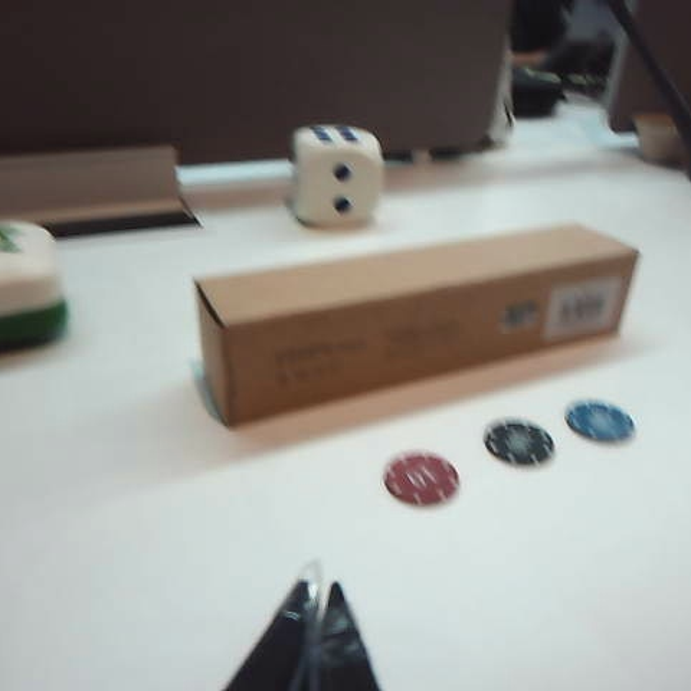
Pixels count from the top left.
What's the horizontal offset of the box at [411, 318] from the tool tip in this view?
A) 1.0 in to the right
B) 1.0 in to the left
A
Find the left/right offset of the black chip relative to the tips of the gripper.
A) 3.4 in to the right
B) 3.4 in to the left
A
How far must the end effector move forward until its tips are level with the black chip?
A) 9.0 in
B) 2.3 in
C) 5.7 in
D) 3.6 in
A
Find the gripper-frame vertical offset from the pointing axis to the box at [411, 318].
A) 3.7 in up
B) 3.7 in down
B
